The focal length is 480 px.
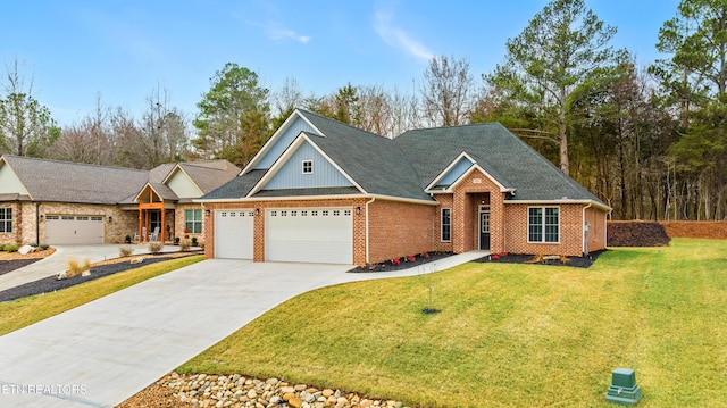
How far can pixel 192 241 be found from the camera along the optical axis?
27.5m

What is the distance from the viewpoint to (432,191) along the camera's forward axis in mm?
20109

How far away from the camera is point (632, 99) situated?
3362cm

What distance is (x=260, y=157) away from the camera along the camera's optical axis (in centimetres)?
2192

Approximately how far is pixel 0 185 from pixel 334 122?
21.4 m

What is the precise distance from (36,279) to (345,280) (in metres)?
13.3

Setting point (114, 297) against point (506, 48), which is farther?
point (506, 48)

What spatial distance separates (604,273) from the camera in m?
14.0

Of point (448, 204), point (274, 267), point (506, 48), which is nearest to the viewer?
point (274, 267)

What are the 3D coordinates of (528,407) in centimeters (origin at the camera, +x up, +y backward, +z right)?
(-279, -655, 227)

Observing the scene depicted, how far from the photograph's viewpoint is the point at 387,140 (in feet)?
81.3

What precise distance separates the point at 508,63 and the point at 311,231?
21593mm

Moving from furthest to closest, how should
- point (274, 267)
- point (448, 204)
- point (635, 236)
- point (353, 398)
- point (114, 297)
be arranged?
point (635, 236), point (448, 204), point (274, 267), point (114, 297), point (353, 398)

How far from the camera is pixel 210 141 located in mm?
46938

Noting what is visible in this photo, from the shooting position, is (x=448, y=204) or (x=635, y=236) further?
(x=635, y=236)

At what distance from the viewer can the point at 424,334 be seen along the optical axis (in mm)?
9109

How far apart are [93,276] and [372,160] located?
11.3 meters

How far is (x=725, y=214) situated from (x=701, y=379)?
105ft

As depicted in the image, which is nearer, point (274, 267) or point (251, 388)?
point (251, 388)

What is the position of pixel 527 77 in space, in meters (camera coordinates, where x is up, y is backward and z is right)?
(8.28, -31.33, 10.77)

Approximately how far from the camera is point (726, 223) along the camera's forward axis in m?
27.9

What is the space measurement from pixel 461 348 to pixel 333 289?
4.84 m

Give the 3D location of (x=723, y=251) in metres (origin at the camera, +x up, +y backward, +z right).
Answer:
(-1.86, -18.64, 14.04)
